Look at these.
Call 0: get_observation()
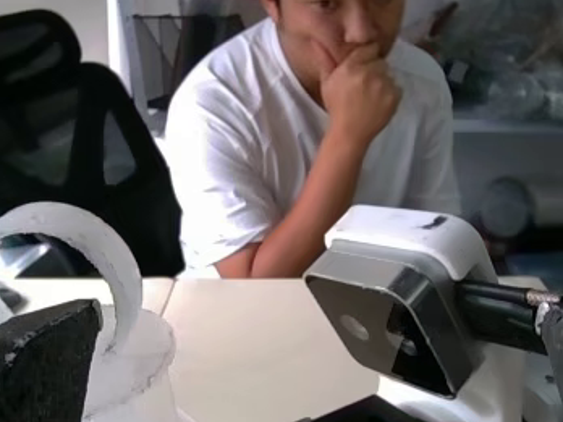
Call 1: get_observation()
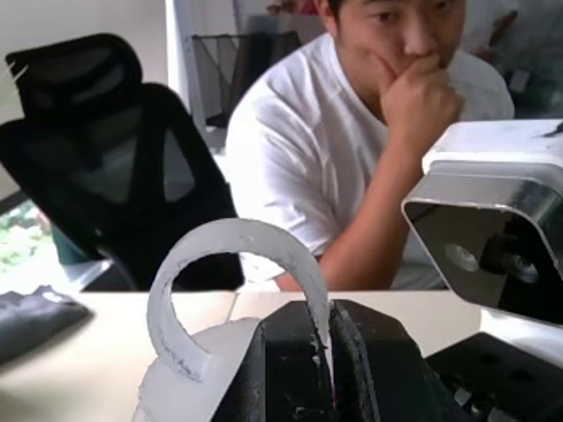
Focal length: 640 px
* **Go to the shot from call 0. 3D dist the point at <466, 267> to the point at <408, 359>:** 3.0 cm
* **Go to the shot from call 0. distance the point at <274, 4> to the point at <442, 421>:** 72.7 cm
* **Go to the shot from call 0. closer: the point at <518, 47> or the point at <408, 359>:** the point at <408, 359>
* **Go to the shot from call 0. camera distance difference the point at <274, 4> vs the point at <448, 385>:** 66.8 cm
